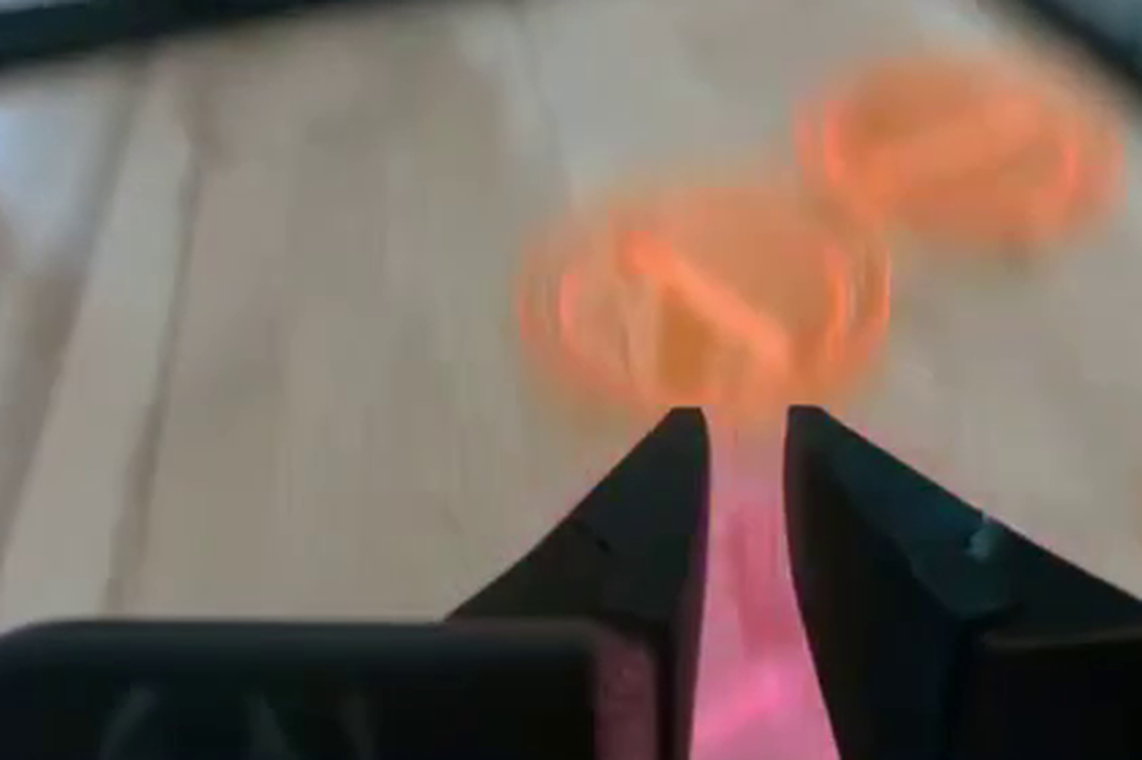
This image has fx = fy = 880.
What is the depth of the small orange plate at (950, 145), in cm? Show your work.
Physical span ~ 14.5 cm
Opposite edges: (798, 142), (1118, 157)
Span in pixels = sqrt((1118 - 798)**2 + (157 - 142)**2) = 320 px
Depth = focal length * physical span / span in pixels = 880 * 14.5 / 320 = 39.9 cm
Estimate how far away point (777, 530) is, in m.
0.273
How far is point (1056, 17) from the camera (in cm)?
48.4
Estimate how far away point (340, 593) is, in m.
0.269
